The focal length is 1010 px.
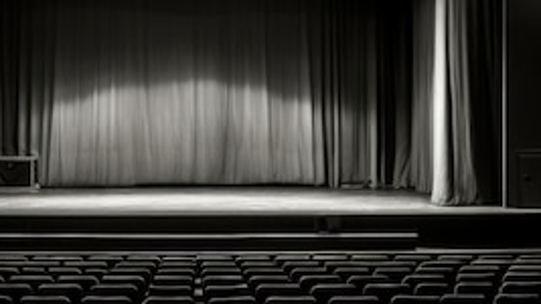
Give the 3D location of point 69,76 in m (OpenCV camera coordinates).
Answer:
(-4.52, -1.71, 22.52)

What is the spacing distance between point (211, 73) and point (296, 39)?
2.07 meters

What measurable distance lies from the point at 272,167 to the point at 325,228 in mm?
8730

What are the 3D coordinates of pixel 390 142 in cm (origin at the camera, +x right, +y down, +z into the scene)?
(267, -20, 2291)

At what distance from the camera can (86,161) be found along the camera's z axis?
887 inches

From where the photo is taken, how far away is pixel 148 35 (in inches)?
893

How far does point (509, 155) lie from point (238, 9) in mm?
7987

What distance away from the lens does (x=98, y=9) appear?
886 inches

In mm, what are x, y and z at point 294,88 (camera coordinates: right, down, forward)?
(544, -1443, 22924)

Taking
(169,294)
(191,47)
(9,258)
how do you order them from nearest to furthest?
(169,294) → (9,258) → (191,47)

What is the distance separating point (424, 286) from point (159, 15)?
16.0 m

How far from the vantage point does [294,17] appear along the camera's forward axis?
74.9ft

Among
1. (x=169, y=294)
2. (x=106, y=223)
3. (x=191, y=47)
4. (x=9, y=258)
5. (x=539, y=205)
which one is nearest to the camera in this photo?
(x=169, y=294)

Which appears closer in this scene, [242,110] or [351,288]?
[351,288]

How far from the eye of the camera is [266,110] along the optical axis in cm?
2294

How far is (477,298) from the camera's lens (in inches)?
270

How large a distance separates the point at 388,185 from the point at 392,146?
0.87 metres

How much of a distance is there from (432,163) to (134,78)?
7.03 meters

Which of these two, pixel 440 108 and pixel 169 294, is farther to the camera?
pixel 440 108

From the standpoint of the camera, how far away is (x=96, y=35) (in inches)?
889

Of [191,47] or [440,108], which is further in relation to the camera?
[191,47]

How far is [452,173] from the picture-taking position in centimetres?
1758

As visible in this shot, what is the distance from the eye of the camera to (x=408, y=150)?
22537 millimetres
